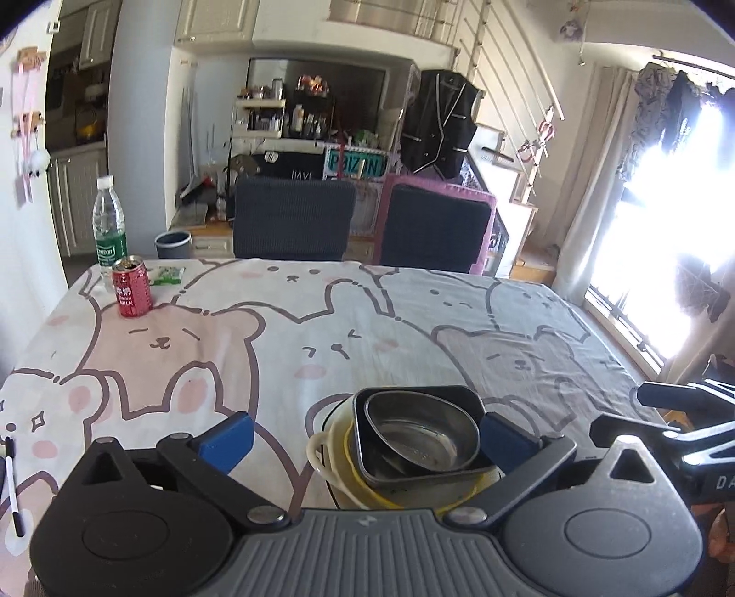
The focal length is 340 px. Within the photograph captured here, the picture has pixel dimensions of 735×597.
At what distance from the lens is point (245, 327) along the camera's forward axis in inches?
20.86

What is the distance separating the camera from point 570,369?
1.926 ft

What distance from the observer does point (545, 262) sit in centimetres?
273.0

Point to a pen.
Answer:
[13,487]

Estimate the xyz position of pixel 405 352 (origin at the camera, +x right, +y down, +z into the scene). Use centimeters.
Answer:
(6.4, 2.8, 55.1)

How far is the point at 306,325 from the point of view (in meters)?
0.56

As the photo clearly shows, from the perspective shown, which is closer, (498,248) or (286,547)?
(286,547)

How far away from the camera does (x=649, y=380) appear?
1915mm

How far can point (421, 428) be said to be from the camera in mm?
342

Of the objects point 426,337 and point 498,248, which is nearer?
point 426,337

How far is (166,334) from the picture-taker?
479 mm

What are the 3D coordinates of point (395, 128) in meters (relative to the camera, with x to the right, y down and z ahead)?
(0.182, -1.273, 1.829)

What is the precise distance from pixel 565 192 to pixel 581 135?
0.61m

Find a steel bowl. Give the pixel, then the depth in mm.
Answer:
(421, 434), 336 mm

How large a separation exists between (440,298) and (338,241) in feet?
1.76

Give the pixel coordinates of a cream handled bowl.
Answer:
(319, 453)

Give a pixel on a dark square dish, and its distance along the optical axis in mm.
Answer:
(368, 455), 294 mm

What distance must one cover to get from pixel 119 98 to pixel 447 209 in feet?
6.68

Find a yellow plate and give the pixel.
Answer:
(478,489)

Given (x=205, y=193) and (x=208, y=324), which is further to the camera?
(x=205, y=193)

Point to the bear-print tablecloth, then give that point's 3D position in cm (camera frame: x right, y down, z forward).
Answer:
(368, 331), at (0.4, -0.7, 57.7)

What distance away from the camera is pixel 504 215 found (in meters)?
2.30

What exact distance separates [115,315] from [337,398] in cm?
42.0
